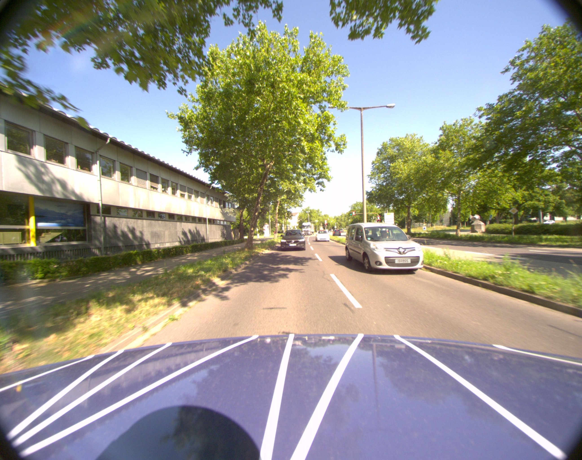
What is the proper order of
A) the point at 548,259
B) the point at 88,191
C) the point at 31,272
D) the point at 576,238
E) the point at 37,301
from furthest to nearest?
the point at 576,238
the point at 88,191
the point at 548,259
the point at 31,272
the point at 37,301

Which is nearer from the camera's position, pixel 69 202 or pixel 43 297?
pixel 43 297

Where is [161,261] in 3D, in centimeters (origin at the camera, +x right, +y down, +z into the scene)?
(-827, 186, 1294)

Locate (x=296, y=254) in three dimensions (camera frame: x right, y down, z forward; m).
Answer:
(0.32, 1.52, 13.94)

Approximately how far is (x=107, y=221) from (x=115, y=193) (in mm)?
2107

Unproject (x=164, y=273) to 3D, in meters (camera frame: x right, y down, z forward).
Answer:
(-5.69, 1.86, 9.12)

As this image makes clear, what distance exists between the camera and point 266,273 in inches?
317

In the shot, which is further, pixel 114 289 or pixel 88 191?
pixel 88 191

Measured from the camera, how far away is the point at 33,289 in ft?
23.6

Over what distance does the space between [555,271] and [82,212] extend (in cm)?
2411

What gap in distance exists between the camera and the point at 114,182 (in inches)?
598

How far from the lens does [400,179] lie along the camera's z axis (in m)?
33.0

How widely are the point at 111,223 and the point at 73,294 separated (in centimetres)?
1154

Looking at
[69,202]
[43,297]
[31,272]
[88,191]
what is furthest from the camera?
[88,191]

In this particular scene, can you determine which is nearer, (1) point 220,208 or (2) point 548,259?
(2) point 548,259

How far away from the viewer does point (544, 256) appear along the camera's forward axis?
397 inches

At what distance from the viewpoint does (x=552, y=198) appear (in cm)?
3232

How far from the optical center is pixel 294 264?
10.1 m

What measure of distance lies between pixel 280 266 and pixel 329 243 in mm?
14121

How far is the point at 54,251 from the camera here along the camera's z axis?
38.8ft

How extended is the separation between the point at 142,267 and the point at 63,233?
6.52m

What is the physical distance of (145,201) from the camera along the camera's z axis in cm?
1801

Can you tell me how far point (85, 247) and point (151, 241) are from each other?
5.71 m
